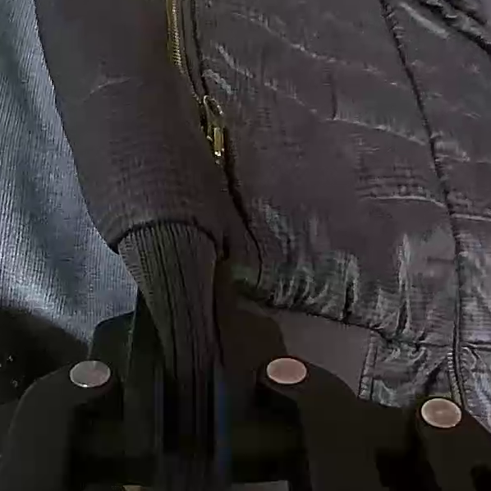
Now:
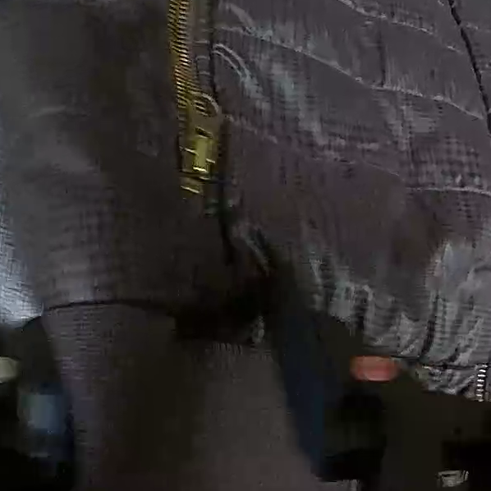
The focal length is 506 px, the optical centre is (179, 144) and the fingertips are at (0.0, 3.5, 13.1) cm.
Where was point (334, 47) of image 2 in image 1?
[293, 85]
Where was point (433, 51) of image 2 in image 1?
[378, 87]
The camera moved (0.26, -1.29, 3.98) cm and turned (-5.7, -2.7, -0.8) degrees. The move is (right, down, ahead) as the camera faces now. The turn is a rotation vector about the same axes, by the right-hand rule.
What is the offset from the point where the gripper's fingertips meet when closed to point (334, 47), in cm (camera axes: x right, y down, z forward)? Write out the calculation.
Same point in image 1: (293, 85)
Lens distortion: too large to triangulate
Estimated depth ≈ 18.9 cm
Right of the camera ≈ 6.1 cm
Down from the camera ≈ -3.8 cm
From the fingertips = (right, down, depth) − fingertips = (6.1, -3.8, 18.9) − (0.0, 3.5, 13.1) = (6.1, -7.3, 5.8) cm
Between the fingers? no
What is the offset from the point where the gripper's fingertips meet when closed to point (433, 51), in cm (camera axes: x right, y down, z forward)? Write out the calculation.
Same point in image 1: (378, 87)
Lens distortion: too large to triangulate
Estimated depth ≈ 22.1 cm
Right of the camera ≈ 12.4 cm
Down from the camera ≈ -4.5 cm
From the fingertips = (right, down, depth) − fingertips = (12.4, -4.5, 22.1) − (0.0, 3.5, 13.1) = (12.4, -8.0, 9.0) cm
Between the fingers? no
